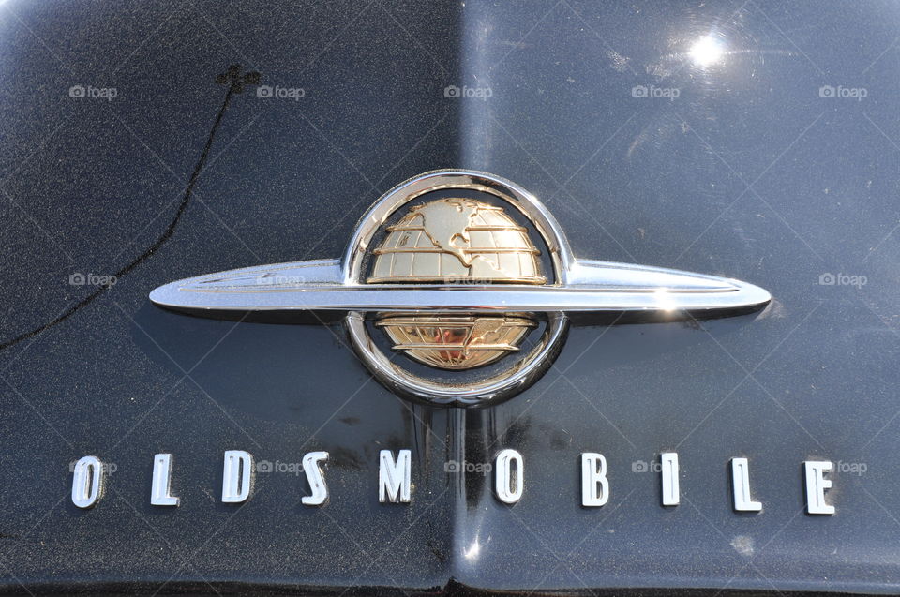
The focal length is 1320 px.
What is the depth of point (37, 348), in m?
0.84
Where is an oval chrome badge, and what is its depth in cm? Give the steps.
Pixel: (459, 288)
Edge pixels: (159, 288), (769, 297)
Size in pixels = sqrt((769 - 159)**2 + (297 - 288)**2) = 610 px
Actual size ~ 37.1 cm
Distance from the camera = focal length * actual size / size in pixels = 1320 * 37.1 / 610 = 80.3 cm
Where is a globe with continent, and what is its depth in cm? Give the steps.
Pixel: (452, 261)
Edge pixels: (454, 368), (457, 198)
Size in pixels = sqrt((457 - 454)**2 + (368 - 198)**2) = 170 px
Actual size ~ 10.3 cm
Distance from the camera = focal length * actual size / size in pixels = 1320 * 10.3 / 170 = 80.0 cm
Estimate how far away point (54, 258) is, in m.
0.86
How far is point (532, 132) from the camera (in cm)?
86.3
